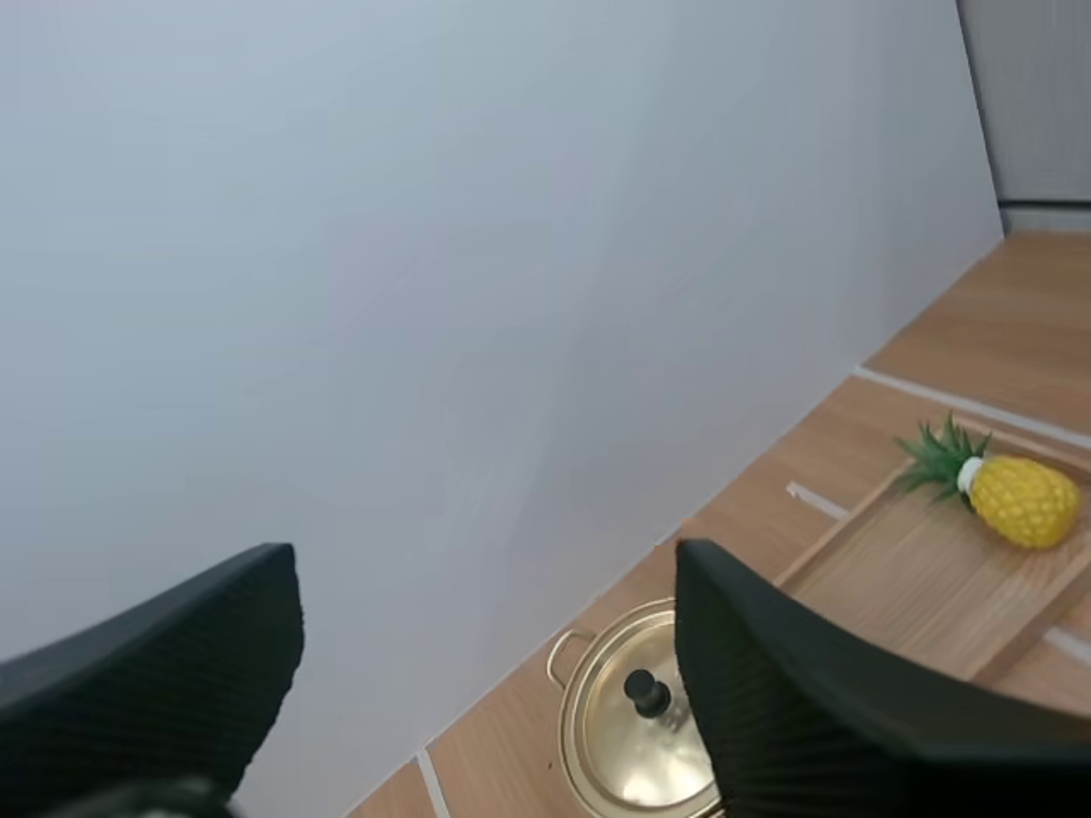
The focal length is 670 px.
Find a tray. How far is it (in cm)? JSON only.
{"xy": [911, 575], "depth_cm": 51.9}
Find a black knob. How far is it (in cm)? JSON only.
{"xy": [650, 694], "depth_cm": 45.5}
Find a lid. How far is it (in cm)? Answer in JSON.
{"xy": [634, 759], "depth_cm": 45.4}
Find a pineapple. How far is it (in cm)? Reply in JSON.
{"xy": [1025, 498], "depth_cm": 45.9}
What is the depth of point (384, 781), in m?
0.65
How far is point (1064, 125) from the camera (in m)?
0.66
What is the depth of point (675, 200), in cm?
57.4
